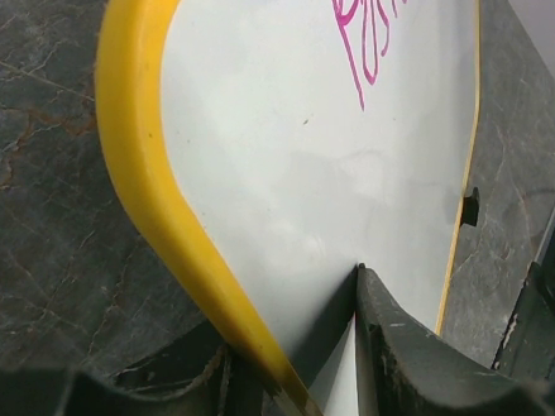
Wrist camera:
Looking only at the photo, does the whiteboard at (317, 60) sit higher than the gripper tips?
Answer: yes
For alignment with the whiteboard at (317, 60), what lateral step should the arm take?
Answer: right by 0.3 cm
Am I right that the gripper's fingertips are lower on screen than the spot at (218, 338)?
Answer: no
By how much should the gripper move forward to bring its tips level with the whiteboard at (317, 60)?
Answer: 1.4 cm
